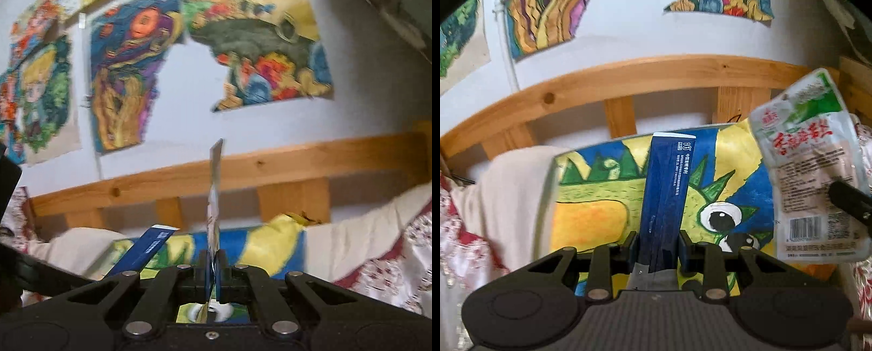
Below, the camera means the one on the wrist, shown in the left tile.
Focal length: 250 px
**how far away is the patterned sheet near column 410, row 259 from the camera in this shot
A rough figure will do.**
About 0.18 m.

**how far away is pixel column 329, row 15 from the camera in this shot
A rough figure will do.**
About 0.38 m.

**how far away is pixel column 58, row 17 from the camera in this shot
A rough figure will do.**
About 0.51 m.

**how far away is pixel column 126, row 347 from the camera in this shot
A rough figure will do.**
About 0.04 m.

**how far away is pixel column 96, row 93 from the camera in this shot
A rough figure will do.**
About 0.52 m.

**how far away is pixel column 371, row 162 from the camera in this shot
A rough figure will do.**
About 0.35 m.

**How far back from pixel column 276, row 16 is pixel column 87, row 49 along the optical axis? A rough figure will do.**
Approximately 0.11 m.

